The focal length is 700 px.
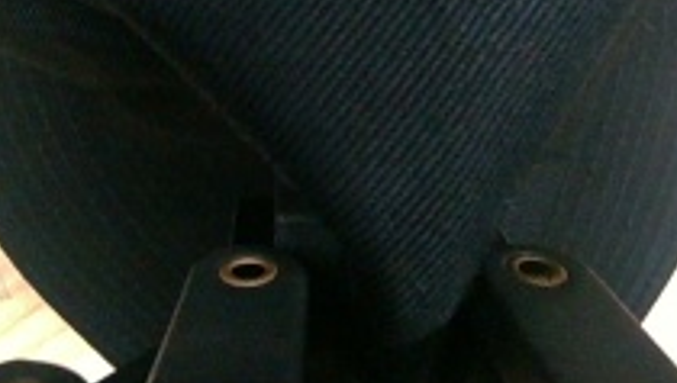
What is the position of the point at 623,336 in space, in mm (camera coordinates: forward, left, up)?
(71, -27, -14)

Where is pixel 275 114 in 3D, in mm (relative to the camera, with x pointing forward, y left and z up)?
(74, 7, 8)

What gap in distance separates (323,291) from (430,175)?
0.022m

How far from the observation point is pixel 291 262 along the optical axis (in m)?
0.081

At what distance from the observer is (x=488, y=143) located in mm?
75

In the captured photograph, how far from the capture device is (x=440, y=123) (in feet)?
0.239

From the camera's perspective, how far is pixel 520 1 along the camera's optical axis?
71mm

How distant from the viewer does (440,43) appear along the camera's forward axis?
0.071 meters

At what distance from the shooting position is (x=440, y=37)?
7.1cm

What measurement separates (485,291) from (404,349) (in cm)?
1.1

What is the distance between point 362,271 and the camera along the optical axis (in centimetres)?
7.9

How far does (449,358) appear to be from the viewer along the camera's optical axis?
0.284 ft

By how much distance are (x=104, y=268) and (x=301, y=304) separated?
0.097m

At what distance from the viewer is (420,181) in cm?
7.4

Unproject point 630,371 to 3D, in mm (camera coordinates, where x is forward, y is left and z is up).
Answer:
(66, -26, -16)
